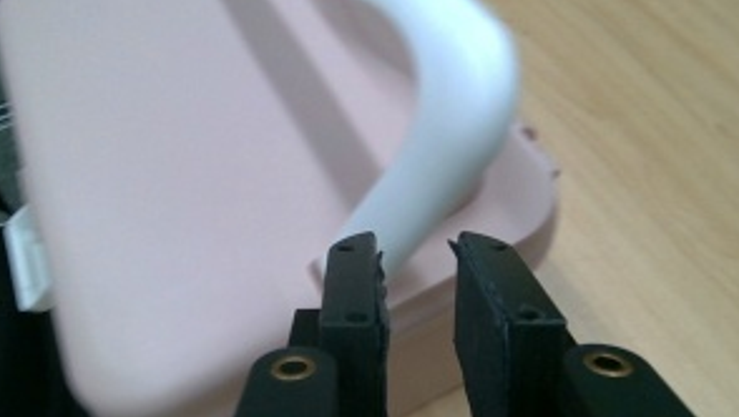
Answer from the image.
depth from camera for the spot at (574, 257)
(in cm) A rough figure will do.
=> 32
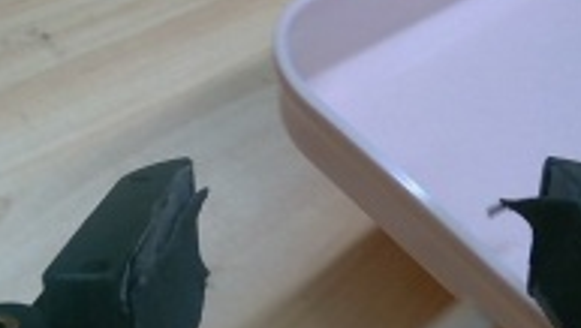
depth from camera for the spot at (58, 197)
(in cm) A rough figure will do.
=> 22
